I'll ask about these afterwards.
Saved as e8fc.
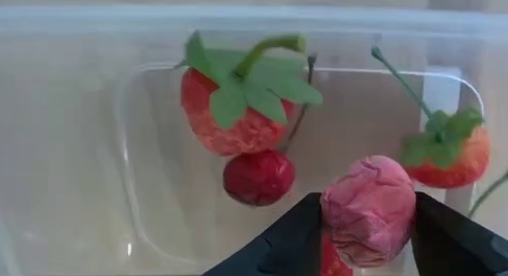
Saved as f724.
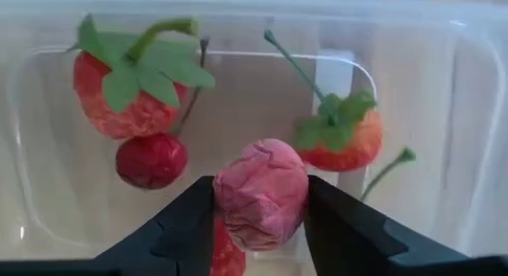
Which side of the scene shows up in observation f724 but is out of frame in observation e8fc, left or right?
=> Right
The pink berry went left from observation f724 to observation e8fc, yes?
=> No
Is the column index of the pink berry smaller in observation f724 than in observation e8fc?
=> Yes
